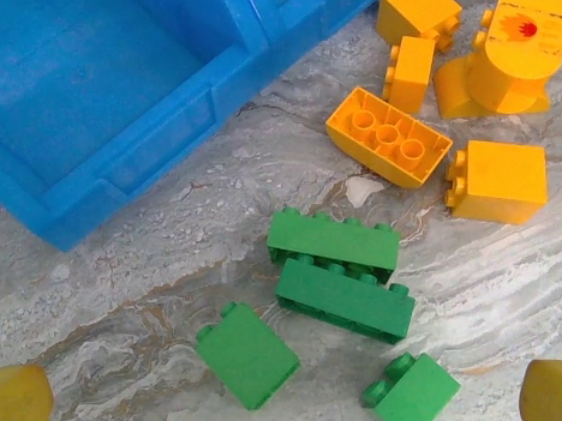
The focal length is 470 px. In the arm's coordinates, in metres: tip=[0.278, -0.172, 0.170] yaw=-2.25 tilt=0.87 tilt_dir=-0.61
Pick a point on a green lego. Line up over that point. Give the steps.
Green lego: at (241, 349)
Spot straight below the gripper: (308, 411)
Error right in the picture ≈ -0.029 m
Error up in the picture ≈ 0.026 m
Picture right, in the arm's axes = (cos(yaw), sin(yaw)) = (cos(-2.25), sin(-2.25)) = (-0.628, -0.778)
Picture up, in the arm's axes = (-sin(yaw), cos(yaw)) = (0.778, -0.628)
Move = error right × picture right + error up × picture up = -0.029 × (-0.628, -0.778) + 0.026 × (0.778, -0.628) = (0.038, 0.006) m
Target = tip + move = (0.278, -0.172) + (0.038, 0.006) = (0.316, -0.166) m
Distance to move = √(0.038² + 0.006²) = 0.038 m
Already lined up (within 0.02 m)? 0.038 ≥ 0.02, so no
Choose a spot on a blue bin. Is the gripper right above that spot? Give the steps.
Blue bin: at (66, 56)
Spot straight below the gripper: (308, 411)
Error right in the picture ≈ -0.162 m
Error up in the picture ≈ 0.228 m
Picture right, in the arm's axes = (cos(yaw), sin(yaw)) = (cos(-2.25), sin(-2.25)) = (-0.628, -0.778)
Picture up, in the arm's axes = (-sin(yaw), cos(yaw)) = (0.778, -0.628)
Move = error right × picture right + error up × picture up = -0.162 × (-0.628, -0.778) + 0.228 × (0.778, -0.628) = (0.279, -0.017) m
Target = tip + move = (0.278, -0.172) + (0.279, -0.017) = (0.557, -0.189) m
Distance to move = √(0.279² + (-0.017)²) = 0.280 m
Lined up (within 0.02 m)? 0.280 ≥ 0.02, so no
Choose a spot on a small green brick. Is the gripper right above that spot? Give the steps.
Small green brick: at (364, 248)
Spot straight below the gripper: (308, 411)
Error right in the picture ≈ 0.030 m
Error up in the picture ≈ 0.073 m
Picture right, in the arm's axes = (cos(yaw), sin(yaw)) = (cos(-2.25), sin(-2.25)) = (-0.628, -0.778)
Picture up, in the arm's axes = (-sin(yaw), cos(yaw)) = (0.778, -0.628)
Move = error right × picture right + error up × picture up = 0.030 × (-0.628, -0.778) + 0.073 × (0.778, -0.628) = (0.038, -0.069) m
Target = tip + move = (0.278, -0.172) + (0.038, -0.069) = (0.316, -0.241) m
Distance to move = √(0.038² + (-0.069)²) = 0.079 m
Lined up (within 0.02 m)? 0.079 ≥ 0.02, so no
